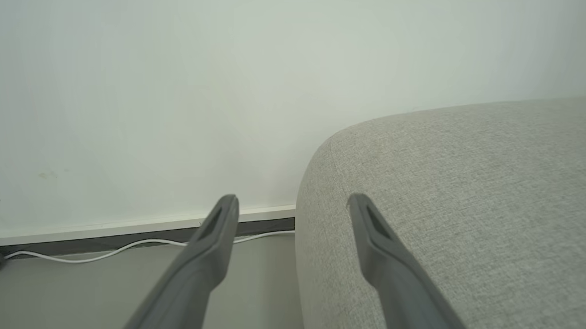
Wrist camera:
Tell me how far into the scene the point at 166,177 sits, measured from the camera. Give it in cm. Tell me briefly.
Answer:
Its depth is about 50.2 centimetres.
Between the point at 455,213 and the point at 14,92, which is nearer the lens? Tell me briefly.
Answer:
The point at 455,213 sits closer.
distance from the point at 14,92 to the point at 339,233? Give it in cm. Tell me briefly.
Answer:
My estimate is 50.1 centimetres.
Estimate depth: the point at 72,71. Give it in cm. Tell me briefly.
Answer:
38.8 centimetres or so.
